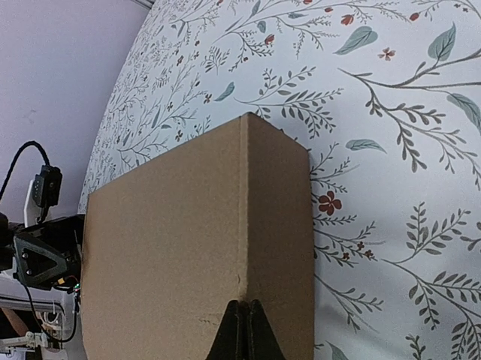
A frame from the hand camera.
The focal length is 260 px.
1. What forward distance along the approach axis separates the fingertips from the cardboard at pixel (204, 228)? Round it.
around 4 centimeters
2. For the fingers to point straight at the cardboard, how much horizontal and vertical travel is needed? Round it.
2 centimeters left, 2 centimeters up
